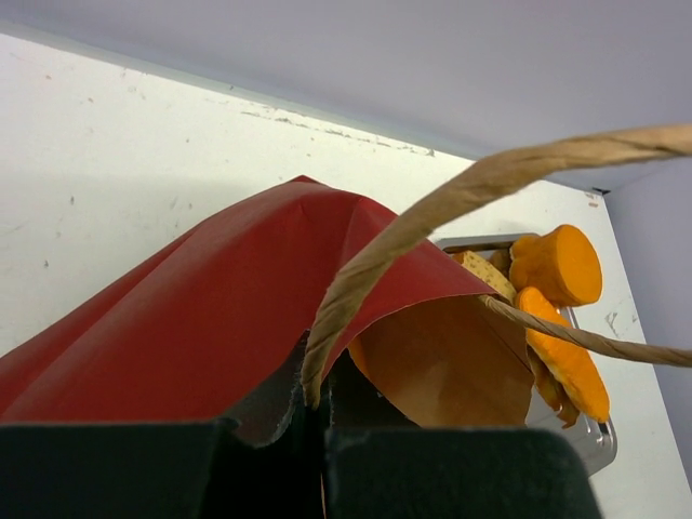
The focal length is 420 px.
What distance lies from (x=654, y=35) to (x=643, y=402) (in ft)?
1.83

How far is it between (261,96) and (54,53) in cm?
21.0

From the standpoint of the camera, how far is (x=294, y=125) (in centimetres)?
52.8

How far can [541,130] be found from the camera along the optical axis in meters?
0.66

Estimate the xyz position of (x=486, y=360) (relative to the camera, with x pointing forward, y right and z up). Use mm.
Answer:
(168, 53, -39)

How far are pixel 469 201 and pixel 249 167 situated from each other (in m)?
0.43

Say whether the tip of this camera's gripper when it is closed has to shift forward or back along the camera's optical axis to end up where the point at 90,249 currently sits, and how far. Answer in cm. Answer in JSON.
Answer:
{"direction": "forward", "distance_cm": 22.2}

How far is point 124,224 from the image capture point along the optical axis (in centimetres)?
39.1

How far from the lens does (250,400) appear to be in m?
0.09

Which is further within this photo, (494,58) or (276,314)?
(494,58)

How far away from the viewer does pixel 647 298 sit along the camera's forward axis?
0.81 m

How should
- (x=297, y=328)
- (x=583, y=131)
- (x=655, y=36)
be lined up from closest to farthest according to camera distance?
(x=297, y=328) → (x=655, y=36) → (x=583, y=131)

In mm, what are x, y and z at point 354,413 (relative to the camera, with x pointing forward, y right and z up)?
(79, 0, -28)

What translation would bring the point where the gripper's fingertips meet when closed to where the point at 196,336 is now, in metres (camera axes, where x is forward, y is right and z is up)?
(0.004, -0.049, -0.002)

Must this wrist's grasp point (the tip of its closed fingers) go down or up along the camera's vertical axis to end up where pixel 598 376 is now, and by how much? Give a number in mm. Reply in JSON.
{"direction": "down", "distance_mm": 139}

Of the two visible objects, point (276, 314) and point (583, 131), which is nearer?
point (276, 314)

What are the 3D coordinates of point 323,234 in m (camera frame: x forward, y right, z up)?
(0.161, -0.011, 0.011)

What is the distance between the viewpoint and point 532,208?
718mm

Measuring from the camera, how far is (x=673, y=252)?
78.1cm

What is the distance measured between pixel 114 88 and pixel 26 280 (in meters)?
0.21

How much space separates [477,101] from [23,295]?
0.56 m

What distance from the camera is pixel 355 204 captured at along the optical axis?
0.536 feet

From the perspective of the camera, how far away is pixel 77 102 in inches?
16.01

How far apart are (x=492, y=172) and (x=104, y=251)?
39.1 cm

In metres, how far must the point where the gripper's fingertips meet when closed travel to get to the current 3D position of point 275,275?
0.03

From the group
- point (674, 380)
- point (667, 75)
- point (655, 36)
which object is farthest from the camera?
point (674, 380)
